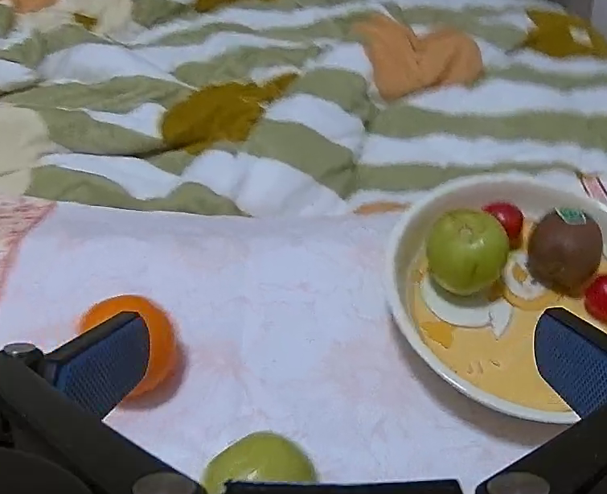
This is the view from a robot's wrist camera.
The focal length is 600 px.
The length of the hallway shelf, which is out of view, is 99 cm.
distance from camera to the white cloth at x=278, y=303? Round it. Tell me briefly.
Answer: Depth: 0.38 m.
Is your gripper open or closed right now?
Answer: Your gripper is open.
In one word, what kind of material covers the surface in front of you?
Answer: Fabric
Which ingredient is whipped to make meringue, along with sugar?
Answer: Egg whites
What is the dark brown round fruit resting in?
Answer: The dark brown round fruit is in the bowl-like plate on the right.
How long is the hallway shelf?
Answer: 99 cm
